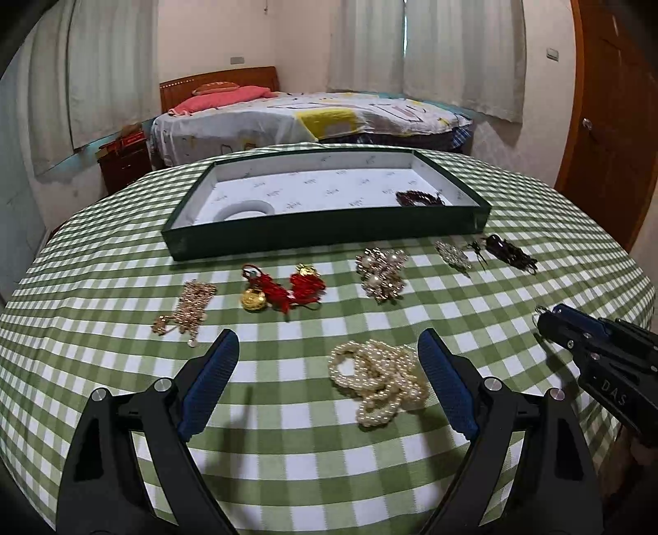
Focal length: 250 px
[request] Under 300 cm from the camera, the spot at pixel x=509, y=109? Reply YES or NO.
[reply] YES
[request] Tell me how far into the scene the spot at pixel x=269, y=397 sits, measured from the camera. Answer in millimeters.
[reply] About 122 mm.
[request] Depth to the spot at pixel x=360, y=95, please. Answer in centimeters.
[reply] Somewhere near 163 cm.
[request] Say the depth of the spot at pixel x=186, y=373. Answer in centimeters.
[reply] Around 7 cm.
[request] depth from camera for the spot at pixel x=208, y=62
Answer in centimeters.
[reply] Its depth is about 172 cm.
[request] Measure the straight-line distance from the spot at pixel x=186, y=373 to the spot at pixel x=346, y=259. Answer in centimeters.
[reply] Just about 16 cm.
